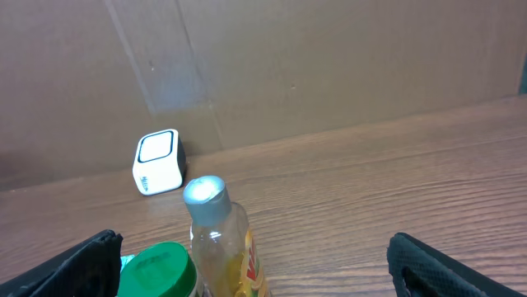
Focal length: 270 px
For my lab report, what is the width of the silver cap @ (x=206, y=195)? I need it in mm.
Approximately 29 millimetres
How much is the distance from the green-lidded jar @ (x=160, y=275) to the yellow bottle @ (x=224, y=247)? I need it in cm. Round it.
Approximately 8 centimetres
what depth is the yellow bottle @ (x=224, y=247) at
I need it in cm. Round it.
Approximately 19 centimetres
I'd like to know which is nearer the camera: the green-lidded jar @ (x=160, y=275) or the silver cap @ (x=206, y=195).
The silver cap
